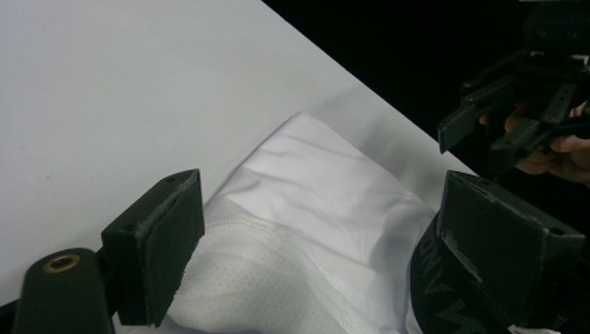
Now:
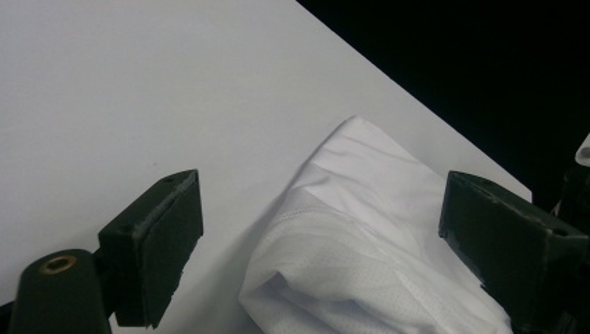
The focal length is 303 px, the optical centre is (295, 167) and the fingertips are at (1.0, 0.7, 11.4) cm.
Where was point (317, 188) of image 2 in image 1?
[243, 195]
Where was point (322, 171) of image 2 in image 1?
[253, 175]
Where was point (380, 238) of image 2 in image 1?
[315, 244]
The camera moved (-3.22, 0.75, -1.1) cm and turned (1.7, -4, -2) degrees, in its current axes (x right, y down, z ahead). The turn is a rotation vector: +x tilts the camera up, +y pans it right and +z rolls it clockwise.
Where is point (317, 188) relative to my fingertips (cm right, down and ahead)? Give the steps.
Match in image 1: (243, 195)
Lens distortion: small
Corrected for the turn = (243, 195) rotated by (-1.7, 4, 2) degrees = (263, 202)
Disparity in x = 263 − 317 = -54 px
Pixels from centre = 263 − 295 = -32 px
Depth = (focal length × move right − pixels from centre × move ahead) / disparity = (303 × (-3.22) − (-32) × (-1.1)) / (-54) = (-975.66 − 35.2) / (-54) = -1010.86 / (-54) = 18.7 cm
Right of the camera = (x − centre x) × depth / focal length = (317 − 295) × 18.7 / 303 = 1.4 cm
Down from the camera = (y − centre y) × depth / focal length = (188 − 167) × 18.7 / 303 = 1.3 cm
From the fingertips = (right, down, depth) − fingertips = (1.4, 1.3, 18.7) − (1.0, 0.7, 11.4) = (0.4, 0.6, 7.3) cm
Would closing now pinch that exact spot? no
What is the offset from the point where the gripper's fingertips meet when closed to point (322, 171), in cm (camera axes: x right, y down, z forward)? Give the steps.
Match in image 1: (253, 175)
Lens distortion: small
Corrected for the turn = (253, 175) rotated by (-1.7, 4, 2) degrees = (274, 183)
Disparity in x = 274 − 322 = -48 px
Pixels from centre = 274 − 295 = -21 px
Depth = (focal length × move right − pixels from centre × move ahead) / disparity = (303 × (-3.22) − (-21) × (-1.1)) / (-48) = (-975.66 − 23.1) / (-48) = -998.76 / (-48) = 20.8 cm
Right of the camera = (x − centre x) × depth / focal length = (322 − 295) × 20.8 / 303 = 1.9 cm
Down from the camera = (y − centre y) × depth / focal length = (171 − 167) × 20.8 / 303 = 0.3 cm
From the fingertips = (right, down, depth) − fingertips = (1.9, 0.3, 20.8) − (1.0, 0.7, 11.4) = (0.9, -0.4, 9.4) cm
Would closing now pinch that exact spot? no
